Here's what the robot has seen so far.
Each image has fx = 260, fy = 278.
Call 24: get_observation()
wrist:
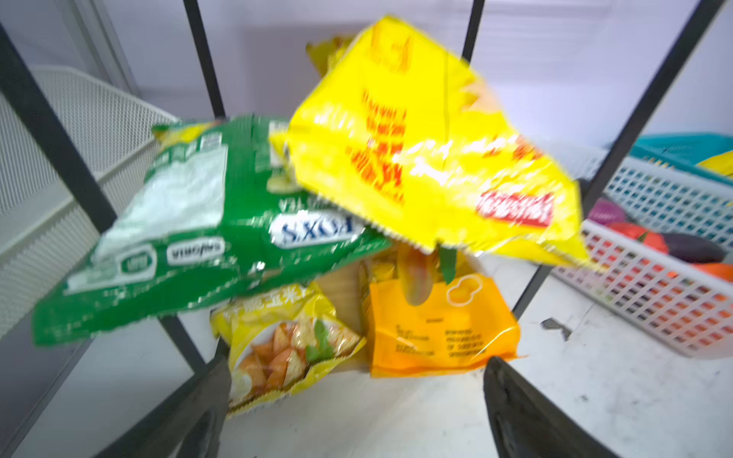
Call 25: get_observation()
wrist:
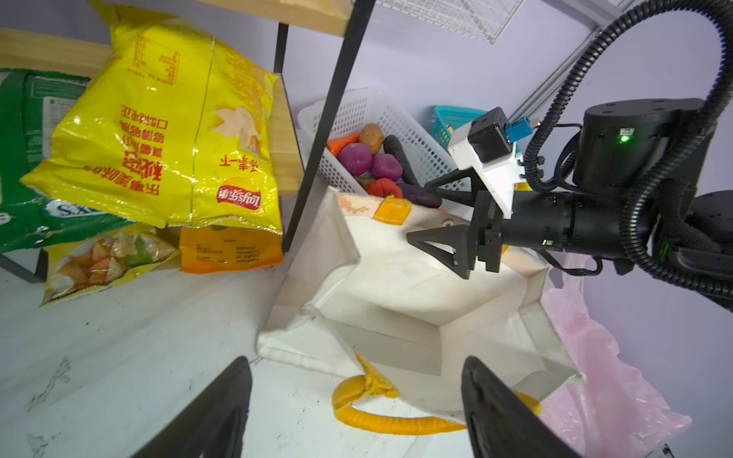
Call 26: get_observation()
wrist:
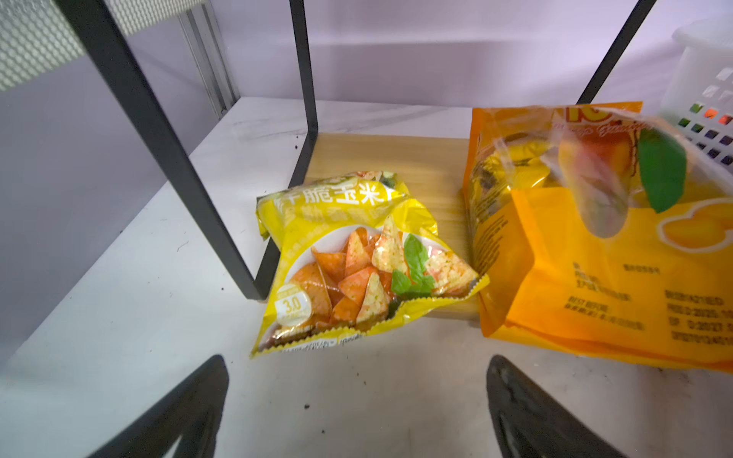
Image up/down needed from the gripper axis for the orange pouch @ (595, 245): Up
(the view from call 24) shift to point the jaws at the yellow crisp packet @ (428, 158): Right: 39 mm, then up: 55 mm
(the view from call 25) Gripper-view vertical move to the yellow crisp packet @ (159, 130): Up
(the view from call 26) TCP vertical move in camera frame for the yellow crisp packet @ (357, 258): Up
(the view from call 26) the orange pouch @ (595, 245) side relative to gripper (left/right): Right
